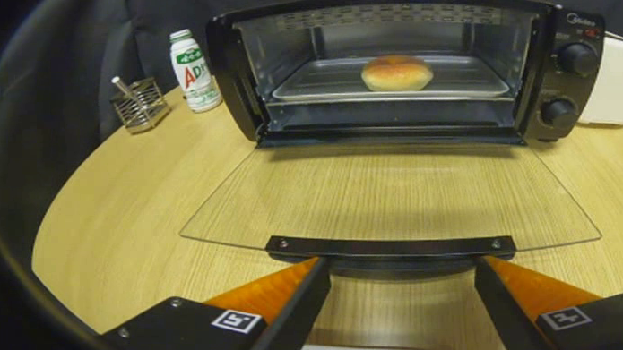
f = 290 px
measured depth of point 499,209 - 21.2 cm
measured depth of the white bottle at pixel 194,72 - 45.6 cm
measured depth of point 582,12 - 11.9 cm
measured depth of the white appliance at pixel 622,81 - 18.2 cm
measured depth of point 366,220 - 24.7 cm
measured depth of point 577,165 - 21.7 cm
